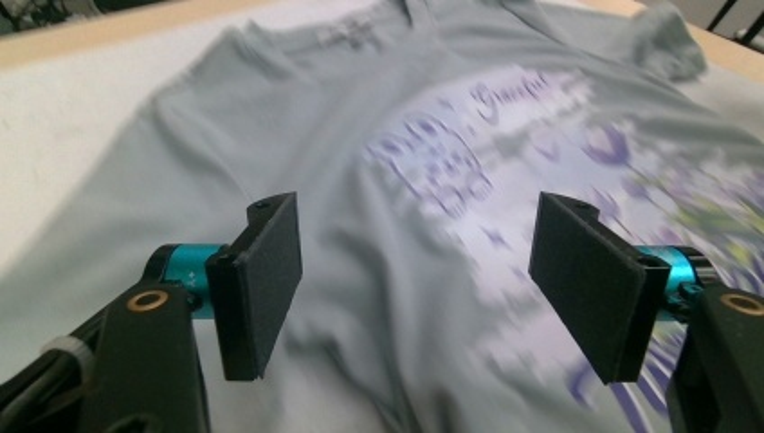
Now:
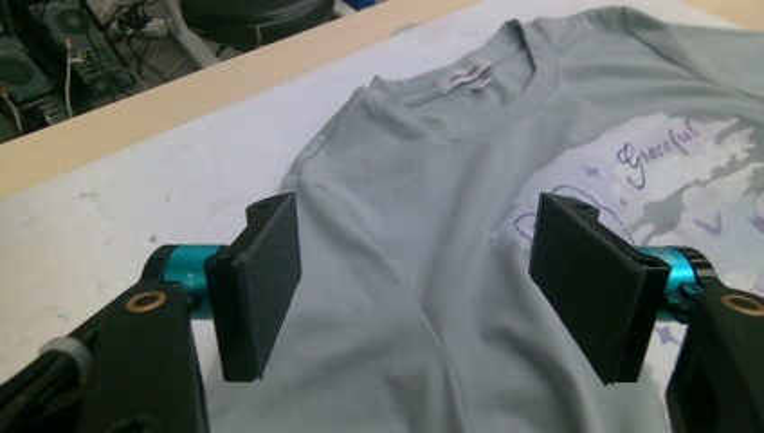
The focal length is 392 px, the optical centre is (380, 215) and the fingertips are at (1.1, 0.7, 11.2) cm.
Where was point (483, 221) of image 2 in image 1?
[341, 147]
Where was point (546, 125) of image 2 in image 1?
[415, 71]
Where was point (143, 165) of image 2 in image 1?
out of view
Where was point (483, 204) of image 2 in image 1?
[341, 131]
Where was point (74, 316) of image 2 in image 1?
out of view
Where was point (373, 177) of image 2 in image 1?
[237, 109]
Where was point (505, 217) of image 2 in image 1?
[360, 141]
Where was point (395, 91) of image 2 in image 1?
[273, 39]
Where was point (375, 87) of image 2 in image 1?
[249, 31]
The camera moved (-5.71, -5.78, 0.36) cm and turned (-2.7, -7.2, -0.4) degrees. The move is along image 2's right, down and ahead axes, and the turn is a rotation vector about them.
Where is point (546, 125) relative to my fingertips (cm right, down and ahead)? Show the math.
In image 1: (415, 71)
Lens distortion: small
With the camera's turn undone = (415, 71) rotated by (2.7, 7.2, 0.4) degrees = (468, 47)
Shift in x = 468 - 546 = -78 px
Pixels from centre = 468 - 380 = 88 px
Depth = (focal length * move right - pixels from centre * move ahead) / shift = (392 * (-5.71) - 88 * 0.36) / (-78) = (-2238.32 - 31.68) / (-78) = -2270 / (-78) = 29.1 cm
Right of the camera ≈ 12.5 cm
Down from the camera ≈ -6.7 cm
Offset = (right, down, depth) - fingertips = (12.5, -6.7, 29.1) - (1.1, 0.7, 11.2) = (11.4, -7.4, 17.9) cm
Between the fingers? no
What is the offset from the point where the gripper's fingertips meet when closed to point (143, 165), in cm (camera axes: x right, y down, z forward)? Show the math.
In image 1: out of view, so can't triangulate
Estimated depth ≈ 27.7 cm
Right of the camera ≈ -16.9 cm
Down from the camera ≈ -3.6 cm
Offset = (right, down, depth) - fingertips = (-16.9, -3.6, 27.7) - (1.1, 0.7, 11.2) = (-18.0, -4.3, 16.5) cm
Between the fingers? no
